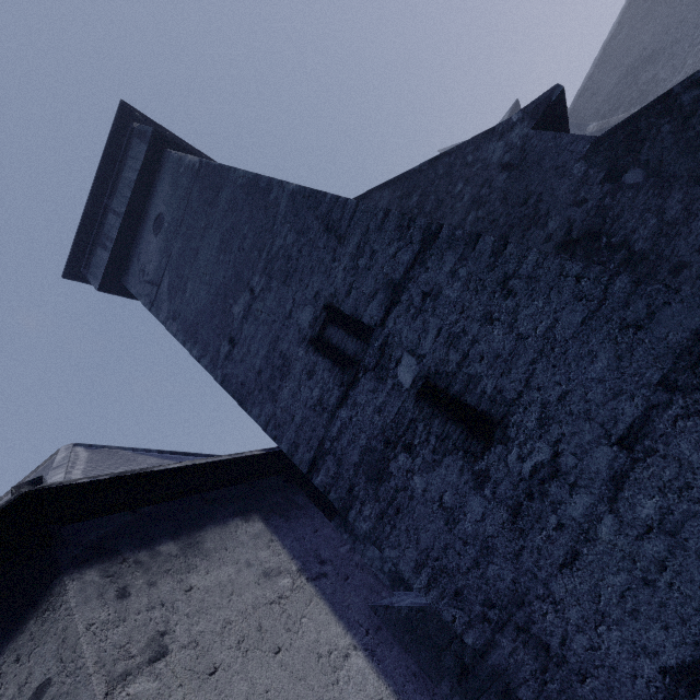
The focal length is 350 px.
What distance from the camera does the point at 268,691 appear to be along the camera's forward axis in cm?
282

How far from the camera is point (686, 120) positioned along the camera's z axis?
13.7 ft

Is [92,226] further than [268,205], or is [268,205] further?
[92,226]

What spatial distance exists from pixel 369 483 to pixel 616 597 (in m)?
2.20

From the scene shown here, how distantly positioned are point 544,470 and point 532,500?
0.90 ft

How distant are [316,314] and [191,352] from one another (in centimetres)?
295

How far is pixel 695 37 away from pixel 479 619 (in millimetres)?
22809

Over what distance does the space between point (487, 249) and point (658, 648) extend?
3277 mm

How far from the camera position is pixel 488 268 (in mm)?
3375

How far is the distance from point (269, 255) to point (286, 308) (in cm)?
97

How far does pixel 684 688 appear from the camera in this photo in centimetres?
231

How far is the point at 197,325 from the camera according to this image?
20.6ft

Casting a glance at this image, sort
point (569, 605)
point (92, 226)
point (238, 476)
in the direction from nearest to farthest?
1. point (569, 605)
2. point (238, 476)
3. point (92, 226)

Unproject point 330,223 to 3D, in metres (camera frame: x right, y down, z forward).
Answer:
(-0.25, -1.68, 4.65)

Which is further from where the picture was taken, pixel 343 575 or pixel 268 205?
pixel 268 205

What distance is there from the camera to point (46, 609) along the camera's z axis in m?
2.78

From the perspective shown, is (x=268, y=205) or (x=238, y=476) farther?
(x=268, y=205)

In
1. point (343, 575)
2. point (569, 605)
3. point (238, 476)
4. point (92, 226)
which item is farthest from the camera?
point (92, 226)

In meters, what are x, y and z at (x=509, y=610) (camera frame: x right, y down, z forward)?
(1.34, 2.20, 2.95)

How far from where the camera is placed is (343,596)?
156 inches

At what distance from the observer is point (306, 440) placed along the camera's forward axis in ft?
14.6

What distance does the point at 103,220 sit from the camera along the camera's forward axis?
28.8 ft

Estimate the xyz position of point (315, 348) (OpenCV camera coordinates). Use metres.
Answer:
(-0.45, -0.02, 4.55)
